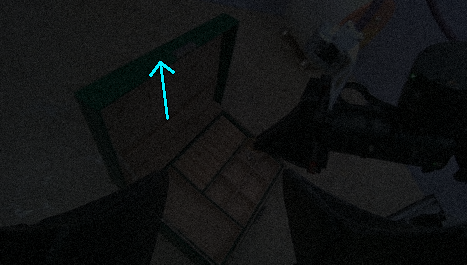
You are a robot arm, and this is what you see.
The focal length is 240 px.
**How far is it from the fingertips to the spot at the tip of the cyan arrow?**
I estimate 14.9 cm.

